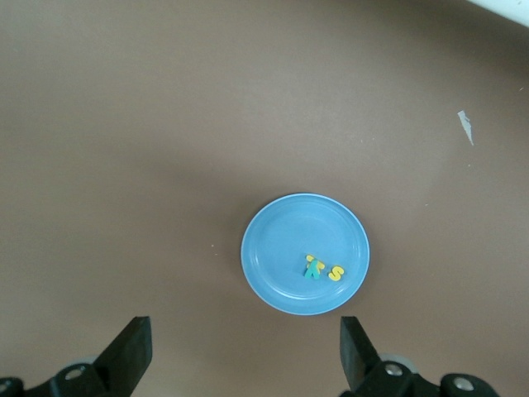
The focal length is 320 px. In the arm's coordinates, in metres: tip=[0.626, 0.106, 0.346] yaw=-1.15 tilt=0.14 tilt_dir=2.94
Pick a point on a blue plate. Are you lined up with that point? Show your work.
Blue plate: at (300, 225)
Going straight down, the gripper lands at: (277, 200)
Error right in the picture ≈ 0.034 m
Error up in the picture ≈ -0.044 m
Picture right, in the arm's axes = (cos(yaw), sin(yaw)) = (cos(-1.15), sin(-1.15)) = (0.408, -0.913)
Picture up, in the arm's axes = (-sin(yaw), cos(yaw)) = (0.913, 0.408)
Move = error right × picture right + error up × picture up = 0.034 × (0.408, -0.913) + (-0.044) × (0.913, 0.408) = (-0.026, -0.049) m
Target = tip + move = (0.626, 0.106) + (-0.026, -0.049) = (0.600, 0.057) m
Distance to move = √((-0.026)² + (-0.049)²) = 0.055 m
Lined up (within 0.02 m)? 0.055 ≥ 0.02, so no
